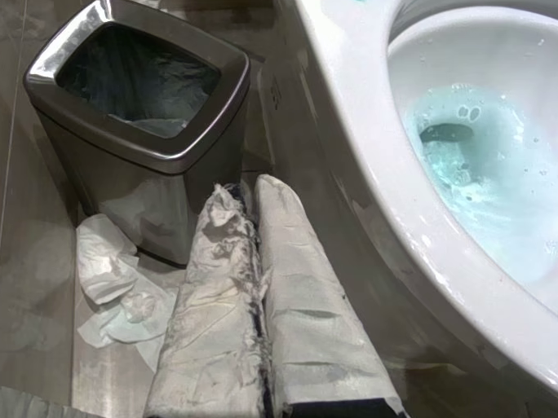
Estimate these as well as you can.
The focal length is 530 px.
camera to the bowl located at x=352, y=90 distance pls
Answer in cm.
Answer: 43.6 centimeters.
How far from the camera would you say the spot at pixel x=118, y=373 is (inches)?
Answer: 27.0 inches.
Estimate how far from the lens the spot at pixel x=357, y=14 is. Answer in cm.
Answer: 47.5 centimeters.
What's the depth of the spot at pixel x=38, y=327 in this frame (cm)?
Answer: 55.8 centimeters.
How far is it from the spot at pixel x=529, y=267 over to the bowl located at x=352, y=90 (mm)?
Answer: 270 millimeters.
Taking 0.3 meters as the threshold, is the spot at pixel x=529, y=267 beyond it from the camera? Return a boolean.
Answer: True
